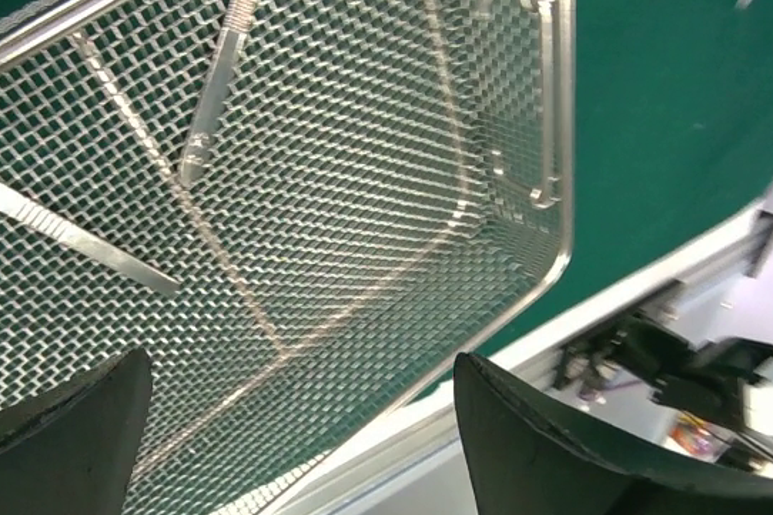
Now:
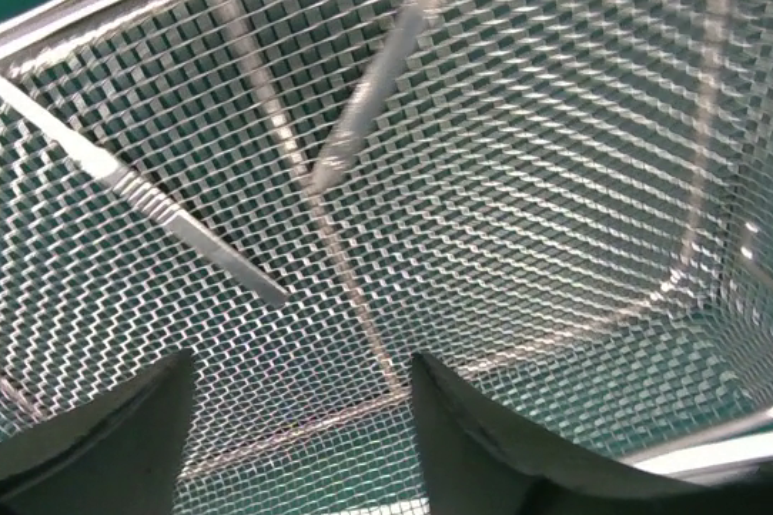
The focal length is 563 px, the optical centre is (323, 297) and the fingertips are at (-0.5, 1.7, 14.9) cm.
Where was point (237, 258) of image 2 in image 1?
[129, 258]
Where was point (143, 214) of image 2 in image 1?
[39, 235]
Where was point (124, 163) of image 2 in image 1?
[16, 191]
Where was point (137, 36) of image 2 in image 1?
[10, 81]
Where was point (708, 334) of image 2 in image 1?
[495, 242]
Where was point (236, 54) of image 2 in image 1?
[96, 85]
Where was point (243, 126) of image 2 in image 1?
[113, 142]
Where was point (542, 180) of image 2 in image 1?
[350, 147]
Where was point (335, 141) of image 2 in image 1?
[191, 143]
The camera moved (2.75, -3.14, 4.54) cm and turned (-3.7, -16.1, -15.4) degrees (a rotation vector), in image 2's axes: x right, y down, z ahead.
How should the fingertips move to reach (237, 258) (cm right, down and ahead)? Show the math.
In image 1: (129, 258)
Lens distortion: small
Corrected for the turn = (129, 258) rotated by (3.7, 16.1, 15.4) degrees = (313, 197)
Parallax in x = 313 - 237 = 76 px
Pixels from centre = 313 - 323 = -10 px
Depth = (focal length * move right - pixels from centre * move ahead) / parallax = (563 * 2.75 - (-10) * 4.54) / 76 = (1548.25 - (-45.4)) / 76 = 1593.65 / 76 = 21.0 cm
Right of the camera = (x - centre x) * depth / focal length = (237 - 323) * 21.0 / 563 = -3.2 cm
Down from the camera = (y - centre y) * depth / focal length = (258 - 297) * 21.0 / 563 = -1.5 cm
Offset = (right, down, depth) - fingertips = (-3.2, -1.5, 21.0) - (-0.5, 1.7, 14.9) = (-2.7, -3.2, 6.1) cm
Between the fingers? no
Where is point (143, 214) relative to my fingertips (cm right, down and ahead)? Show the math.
In image 1: (39, 235)
Lens distortion: small
Corrected for the turn = (39, 235) rotated by (3.7, 16.1, 15.4) degrees = (241, 157)
Parallax in x = 241 - 143 = 98 px
Pixels from centre = 241 - 323 = -82 px
Depth = (focal length * move right - pixels from centre * move ahead) / parallax = (563 * 2.75 - (-82) * 4.54) / 98 = (1548.25 - (-372.28)) / 98 = 1920.53 / 98 = 19.6 cm
Right of the camera = (x - centre x) * depth / focal length = (143 - 323) * 19.6 / 563 = -6.3 cm
Down from the camera = (y - centre y) * depth / focal length = (214 - 297) * 19.6 / 563 = -2.9 cm
Offset = (right, down, depth) - fingertips = (-6.3, -2.9, 19.6) - (-0.5, 1.7, 14.9) = (-5.8, -4.6, 4.7) cm
Between the fingers? no
